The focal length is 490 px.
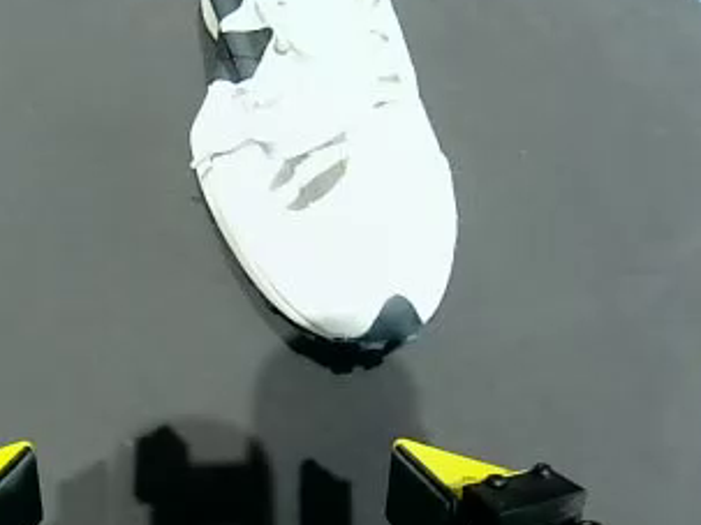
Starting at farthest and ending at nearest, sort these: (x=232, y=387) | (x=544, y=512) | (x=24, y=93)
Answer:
(x=24, y=93), (x=232, y=387), (x=544, y=512)

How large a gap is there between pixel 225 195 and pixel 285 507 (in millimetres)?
134

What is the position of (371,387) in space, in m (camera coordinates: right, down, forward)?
(0.011, 0.056, 0.217)

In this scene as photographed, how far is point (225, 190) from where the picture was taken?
0.599 ft

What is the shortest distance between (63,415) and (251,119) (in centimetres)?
15.2

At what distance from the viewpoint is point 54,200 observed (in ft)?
0.718

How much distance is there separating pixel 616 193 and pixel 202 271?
26.4cm

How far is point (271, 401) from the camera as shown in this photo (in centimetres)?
20.6

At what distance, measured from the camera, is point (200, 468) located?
190 mm

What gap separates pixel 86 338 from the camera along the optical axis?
7.80 inches

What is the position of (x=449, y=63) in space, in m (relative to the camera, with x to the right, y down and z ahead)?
(0.071, -0.128, 0.301)

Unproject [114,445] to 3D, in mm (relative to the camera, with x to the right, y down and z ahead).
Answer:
(-99, 81, 185)

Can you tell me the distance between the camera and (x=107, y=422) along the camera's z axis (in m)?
0.187

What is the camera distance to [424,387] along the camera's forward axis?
22.2cm

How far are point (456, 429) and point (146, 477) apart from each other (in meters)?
0.142

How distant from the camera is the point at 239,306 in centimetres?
21.9

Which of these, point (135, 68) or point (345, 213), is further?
point (135, 68)

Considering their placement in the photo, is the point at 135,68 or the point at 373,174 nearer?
the point at 373,174

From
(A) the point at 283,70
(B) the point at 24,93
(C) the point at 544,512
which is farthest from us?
(B) the point at 24,93

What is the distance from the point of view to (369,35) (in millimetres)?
182

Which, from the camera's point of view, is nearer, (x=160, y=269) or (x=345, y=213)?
(x=345, y=213)

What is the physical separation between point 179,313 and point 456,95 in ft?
0.685

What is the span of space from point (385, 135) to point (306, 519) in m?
0.160
